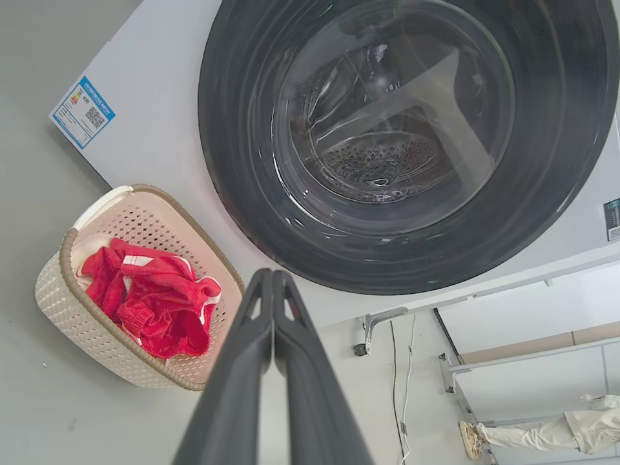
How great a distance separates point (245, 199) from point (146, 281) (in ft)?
0.578

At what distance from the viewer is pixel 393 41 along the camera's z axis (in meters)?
0.380

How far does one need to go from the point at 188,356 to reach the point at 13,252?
282mm

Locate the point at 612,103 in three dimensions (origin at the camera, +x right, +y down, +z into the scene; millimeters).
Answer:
(300, -128, 328)

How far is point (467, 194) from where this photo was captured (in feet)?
1.478

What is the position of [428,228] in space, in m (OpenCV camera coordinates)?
(0.163, -0.005, 0.460)

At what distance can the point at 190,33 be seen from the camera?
1.212 feet

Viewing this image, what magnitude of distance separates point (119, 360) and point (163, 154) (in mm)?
289

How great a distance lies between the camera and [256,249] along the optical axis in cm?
53.4

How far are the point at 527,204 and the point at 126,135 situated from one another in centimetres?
54.9

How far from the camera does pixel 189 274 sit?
432 mm

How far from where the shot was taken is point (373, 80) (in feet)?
1.348

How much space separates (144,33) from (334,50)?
0.794 feet

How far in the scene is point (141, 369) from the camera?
35.3cm

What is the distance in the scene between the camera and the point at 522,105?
377mm

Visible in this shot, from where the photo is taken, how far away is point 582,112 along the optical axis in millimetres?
344

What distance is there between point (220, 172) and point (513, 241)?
0.383 meters

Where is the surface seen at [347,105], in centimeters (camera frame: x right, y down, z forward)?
(5.1, -17.0, 43.2)
